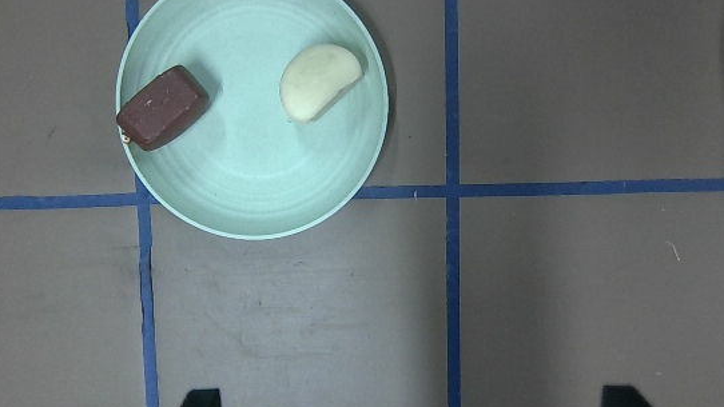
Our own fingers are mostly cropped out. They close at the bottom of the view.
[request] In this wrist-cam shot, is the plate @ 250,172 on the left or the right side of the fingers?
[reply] left
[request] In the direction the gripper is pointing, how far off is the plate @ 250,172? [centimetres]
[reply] 31.9 centimetres
